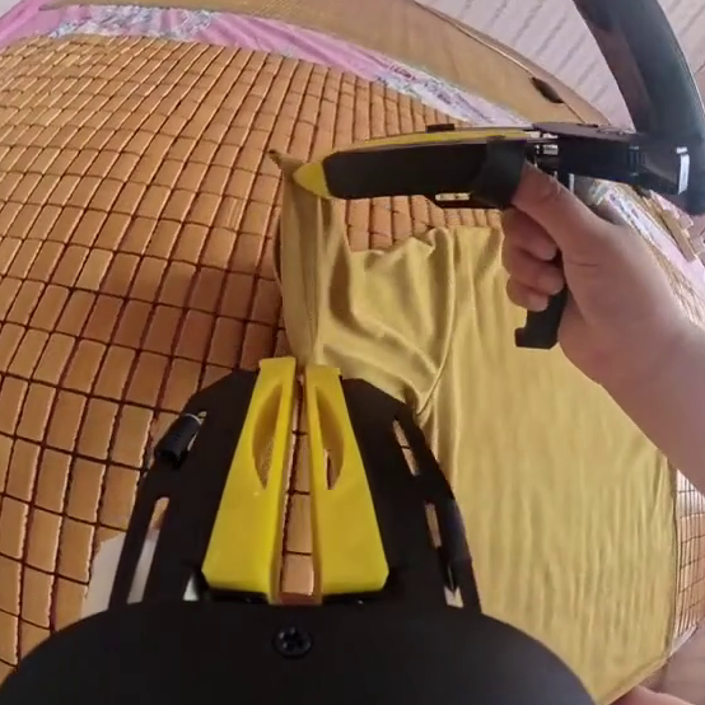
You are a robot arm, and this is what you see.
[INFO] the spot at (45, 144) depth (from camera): 24.1 centimetres
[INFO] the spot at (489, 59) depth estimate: 86.4 centimetres
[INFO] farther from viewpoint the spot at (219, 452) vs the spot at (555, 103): the spot at (555, 103)
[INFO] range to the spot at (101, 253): 22.9 centimetres
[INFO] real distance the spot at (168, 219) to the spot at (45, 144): 19.0 centimetres
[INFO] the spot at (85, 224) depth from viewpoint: 23.2 centimetres
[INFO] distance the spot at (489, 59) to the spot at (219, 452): 131.5 centimetres
